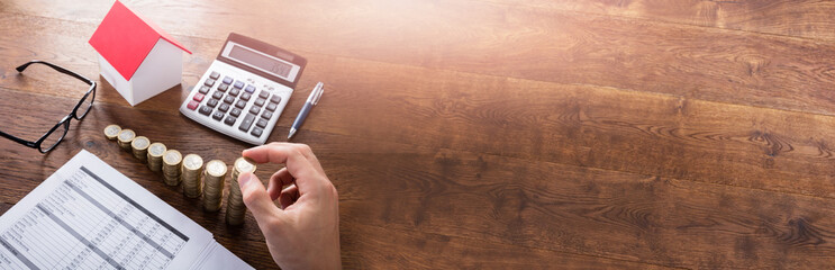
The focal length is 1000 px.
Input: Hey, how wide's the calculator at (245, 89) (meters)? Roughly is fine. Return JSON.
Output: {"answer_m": 0.12}
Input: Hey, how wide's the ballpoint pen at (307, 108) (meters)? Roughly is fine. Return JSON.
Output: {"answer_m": 0.01}
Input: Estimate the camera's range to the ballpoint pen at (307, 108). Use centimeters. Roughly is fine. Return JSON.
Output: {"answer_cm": 130}
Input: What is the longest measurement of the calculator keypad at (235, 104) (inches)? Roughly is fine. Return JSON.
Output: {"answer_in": 4}
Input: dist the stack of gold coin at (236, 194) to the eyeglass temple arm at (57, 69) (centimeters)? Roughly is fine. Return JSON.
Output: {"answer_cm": 32}
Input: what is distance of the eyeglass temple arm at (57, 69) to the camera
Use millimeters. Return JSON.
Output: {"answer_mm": 1268}
